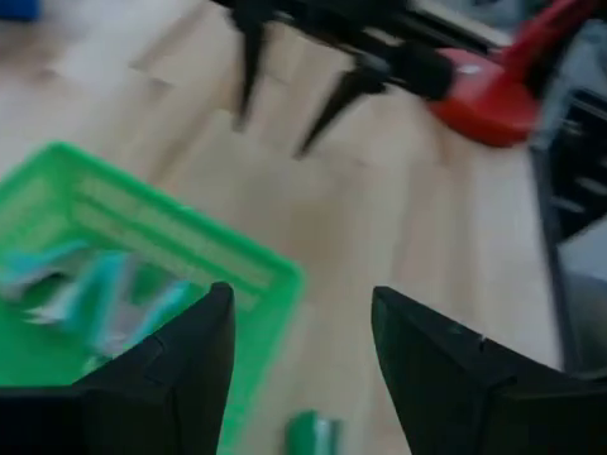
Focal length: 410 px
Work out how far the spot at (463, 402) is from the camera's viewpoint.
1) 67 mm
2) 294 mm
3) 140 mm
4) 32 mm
1
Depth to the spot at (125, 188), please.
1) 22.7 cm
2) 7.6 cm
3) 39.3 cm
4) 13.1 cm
1
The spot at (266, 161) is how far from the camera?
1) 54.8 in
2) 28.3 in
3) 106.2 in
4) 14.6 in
4
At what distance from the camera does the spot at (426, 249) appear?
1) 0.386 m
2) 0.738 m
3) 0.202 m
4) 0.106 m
1
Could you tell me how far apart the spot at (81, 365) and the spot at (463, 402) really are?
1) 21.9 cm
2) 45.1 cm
1
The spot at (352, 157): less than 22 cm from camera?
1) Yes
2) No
2
